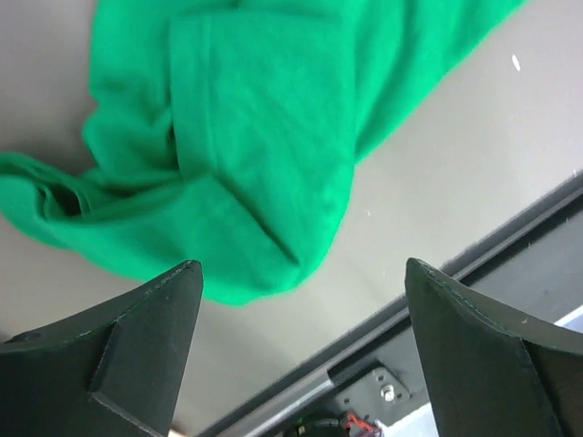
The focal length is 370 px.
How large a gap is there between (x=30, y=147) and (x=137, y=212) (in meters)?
0.071

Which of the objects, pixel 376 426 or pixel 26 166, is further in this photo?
pixel 376 426

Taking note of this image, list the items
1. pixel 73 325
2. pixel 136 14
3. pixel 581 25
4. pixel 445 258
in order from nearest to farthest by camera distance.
pixel 73 325 < pixel 136 14 < pixel 581 25 < pixel 445 258

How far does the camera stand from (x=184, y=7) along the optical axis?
0.612 feet

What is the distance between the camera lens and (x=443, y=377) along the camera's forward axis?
10.6cm

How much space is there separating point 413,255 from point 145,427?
9.63 inches

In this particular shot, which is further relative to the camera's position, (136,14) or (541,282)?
(541,282)

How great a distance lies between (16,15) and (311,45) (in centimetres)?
14.2

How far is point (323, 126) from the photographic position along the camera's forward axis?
8.58 inches

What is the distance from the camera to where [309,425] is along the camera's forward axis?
0.352 metres

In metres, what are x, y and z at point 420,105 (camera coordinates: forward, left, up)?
(0.238, -0.084, 0.073)

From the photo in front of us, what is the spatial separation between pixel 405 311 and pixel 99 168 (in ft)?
0.878

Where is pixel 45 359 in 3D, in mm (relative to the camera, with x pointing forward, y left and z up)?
(61, 41, -23)

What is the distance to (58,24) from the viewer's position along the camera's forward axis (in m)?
0.180

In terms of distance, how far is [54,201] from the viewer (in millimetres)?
201

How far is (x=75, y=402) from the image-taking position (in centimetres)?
6.9

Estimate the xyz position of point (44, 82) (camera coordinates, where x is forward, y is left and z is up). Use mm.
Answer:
(190, 126, 69)

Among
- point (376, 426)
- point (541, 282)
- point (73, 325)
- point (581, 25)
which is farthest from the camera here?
point (376, 426)

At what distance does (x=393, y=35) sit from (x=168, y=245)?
170 millimetres

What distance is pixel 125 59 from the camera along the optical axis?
19.1 centimetres

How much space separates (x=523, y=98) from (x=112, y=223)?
0.273 meters

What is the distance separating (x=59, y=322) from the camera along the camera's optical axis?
87mm
